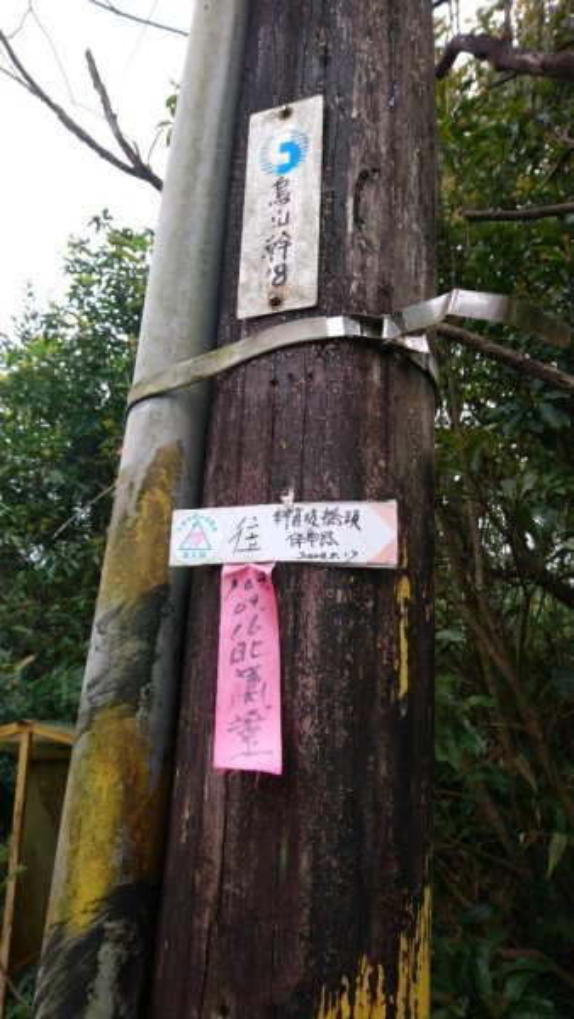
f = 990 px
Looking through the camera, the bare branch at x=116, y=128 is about 6ft away.
